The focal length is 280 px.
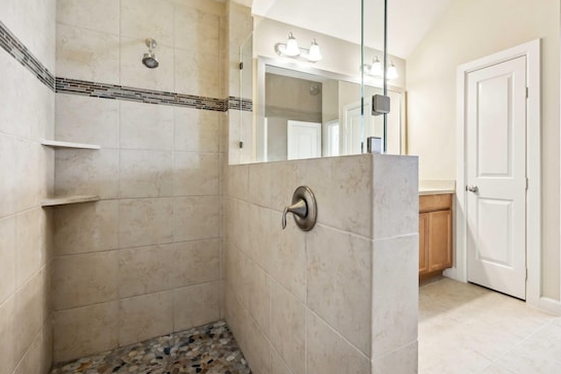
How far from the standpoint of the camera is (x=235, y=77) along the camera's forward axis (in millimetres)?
1898

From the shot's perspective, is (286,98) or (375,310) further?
(286,98)

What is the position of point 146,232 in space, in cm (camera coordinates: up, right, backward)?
(-29, -85, -183)

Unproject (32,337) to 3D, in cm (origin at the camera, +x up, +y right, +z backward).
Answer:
(-68, -113, -135)

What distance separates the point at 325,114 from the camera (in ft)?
3.95

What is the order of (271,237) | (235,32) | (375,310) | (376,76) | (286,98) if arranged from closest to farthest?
1. (375,310)
2. (376,76)
3. (271,237)
4. (286,98)
5. (235,32)

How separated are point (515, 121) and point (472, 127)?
1.09 ft

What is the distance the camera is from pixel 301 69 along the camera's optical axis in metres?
1.63

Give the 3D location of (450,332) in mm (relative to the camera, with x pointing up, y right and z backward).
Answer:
(-930, 1092, -1761)

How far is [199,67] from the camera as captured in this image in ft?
6.25

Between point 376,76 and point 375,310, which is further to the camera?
point 376,76

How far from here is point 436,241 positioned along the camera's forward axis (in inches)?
98.3

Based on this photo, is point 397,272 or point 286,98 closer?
point 397,272

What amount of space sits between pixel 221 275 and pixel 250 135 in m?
1.03

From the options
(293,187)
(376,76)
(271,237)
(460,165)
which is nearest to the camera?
(376,76)

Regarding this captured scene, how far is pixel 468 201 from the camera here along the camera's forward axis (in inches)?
97.6

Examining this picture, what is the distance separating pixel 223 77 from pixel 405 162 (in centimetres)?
161

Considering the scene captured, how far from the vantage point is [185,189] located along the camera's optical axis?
6.29ft

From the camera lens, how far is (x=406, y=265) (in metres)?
0.74

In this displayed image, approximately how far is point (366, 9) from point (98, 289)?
6.55 feet

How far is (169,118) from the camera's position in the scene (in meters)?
1.84

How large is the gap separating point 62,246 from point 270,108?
142 cm

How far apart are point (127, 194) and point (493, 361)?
2308mm
